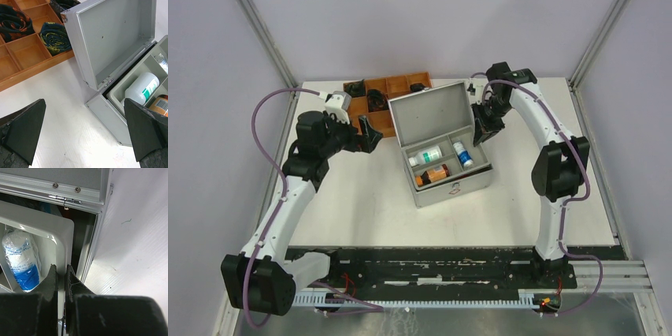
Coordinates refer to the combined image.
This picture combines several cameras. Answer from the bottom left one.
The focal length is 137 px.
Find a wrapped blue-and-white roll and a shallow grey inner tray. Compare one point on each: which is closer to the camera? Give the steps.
Wrapped blue-and-white roll: pixel (21, 259), depth: about 15.4 cm
Shallow grey inner tray: pixel (65, 238), depth: about 10.0 cm
Depths: 10.0 < 15.4
Closer: shallow grey inner tray
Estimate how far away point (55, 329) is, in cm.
7.1
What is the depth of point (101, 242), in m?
0.272
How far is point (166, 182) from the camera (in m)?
0.182
